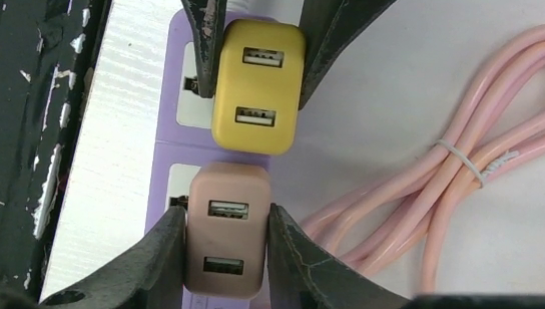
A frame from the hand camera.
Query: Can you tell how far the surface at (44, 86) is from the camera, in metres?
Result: It's about 0.193m away.
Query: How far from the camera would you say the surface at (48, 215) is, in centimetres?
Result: Estimated at 19.9cm.
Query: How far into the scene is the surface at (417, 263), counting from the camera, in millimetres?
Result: Depth: 223mm.
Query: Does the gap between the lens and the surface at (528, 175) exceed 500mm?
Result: Nope
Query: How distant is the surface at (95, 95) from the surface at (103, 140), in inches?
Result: They're about 0.8in apart.
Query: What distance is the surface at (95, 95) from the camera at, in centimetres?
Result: Estimated at 19.8cm.
